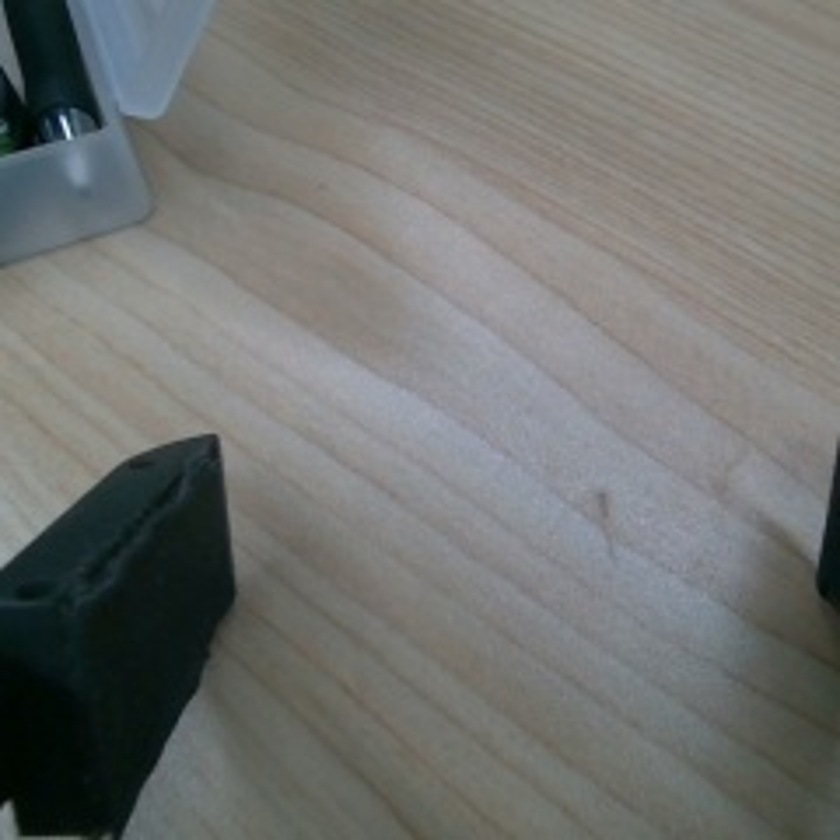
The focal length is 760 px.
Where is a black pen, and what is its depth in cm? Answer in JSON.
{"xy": [50, 110], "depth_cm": 13.4}
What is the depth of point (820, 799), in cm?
9.2
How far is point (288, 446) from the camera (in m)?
0.115
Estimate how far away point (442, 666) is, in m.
0.100
